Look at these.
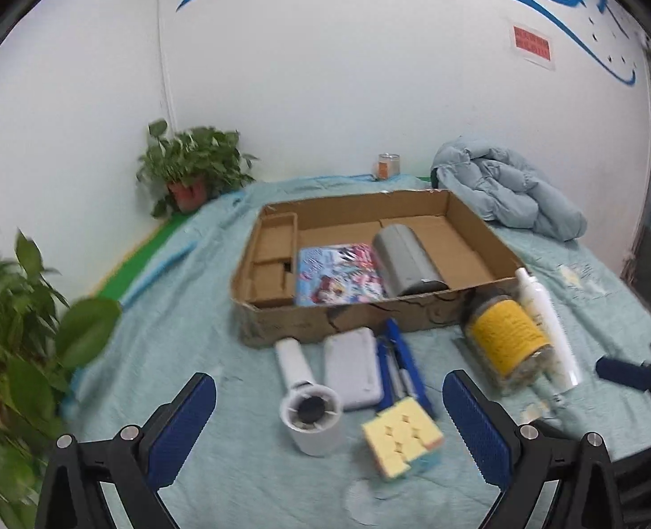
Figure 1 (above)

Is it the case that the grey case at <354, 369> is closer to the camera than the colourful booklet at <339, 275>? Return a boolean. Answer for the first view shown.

true

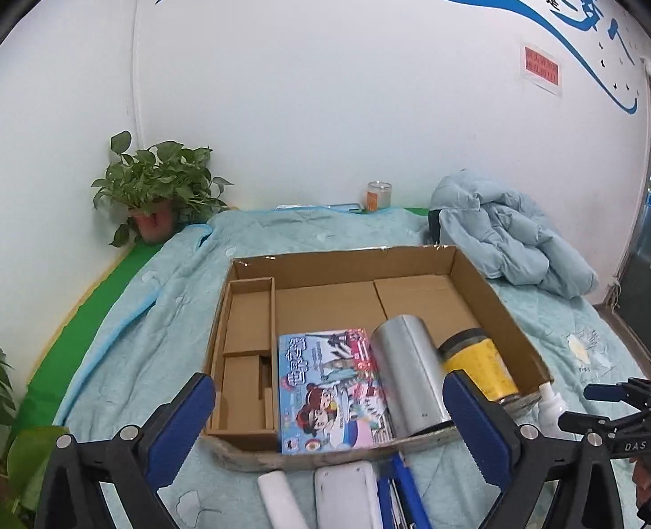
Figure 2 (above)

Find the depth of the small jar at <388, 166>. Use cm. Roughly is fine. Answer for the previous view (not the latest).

99

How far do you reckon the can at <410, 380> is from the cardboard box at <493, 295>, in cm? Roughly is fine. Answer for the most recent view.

25

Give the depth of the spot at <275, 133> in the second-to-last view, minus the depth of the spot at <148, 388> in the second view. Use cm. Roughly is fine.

64

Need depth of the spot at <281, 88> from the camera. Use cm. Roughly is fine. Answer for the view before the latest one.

88

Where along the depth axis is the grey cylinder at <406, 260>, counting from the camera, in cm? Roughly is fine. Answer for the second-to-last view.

40

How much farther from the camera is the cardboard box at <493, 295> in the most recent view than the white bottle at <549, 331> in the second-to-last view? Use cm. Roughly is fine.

14

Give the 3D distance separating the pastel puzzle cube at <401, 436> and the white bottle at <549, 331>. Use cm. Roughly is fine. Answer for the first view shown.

25

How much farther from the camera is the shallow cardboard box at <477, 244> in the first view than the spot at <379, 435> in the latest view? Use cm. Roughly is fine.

26

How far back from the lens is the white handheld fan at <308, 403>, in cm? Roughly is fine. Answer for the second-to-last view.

25

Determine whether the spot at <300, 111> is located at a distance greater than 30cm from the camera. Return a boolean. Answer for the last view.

true

